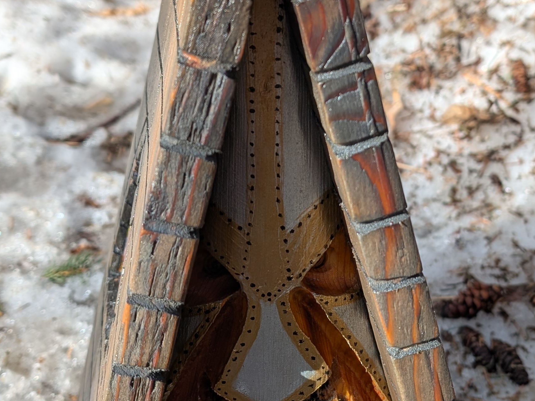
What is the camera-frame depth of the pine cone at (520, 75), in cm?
84.0
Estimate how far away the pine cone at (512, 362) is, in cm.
56.5
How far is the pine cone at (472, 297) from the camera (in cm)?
51.0
